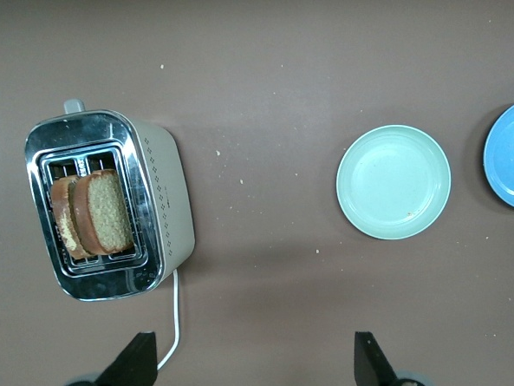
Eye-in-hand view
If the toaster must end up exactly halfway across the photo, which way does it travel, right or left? right
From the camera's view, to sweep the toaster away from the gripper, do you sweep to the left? yes
